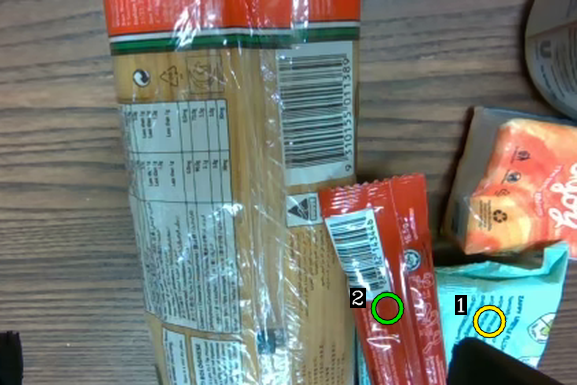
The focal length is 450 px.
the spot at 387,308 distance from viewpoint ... 0.153 m
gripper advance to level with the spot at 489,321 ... 0.055 m
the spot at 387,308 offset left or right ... 0.051 m right
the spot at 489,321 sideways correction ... 0.091 m right
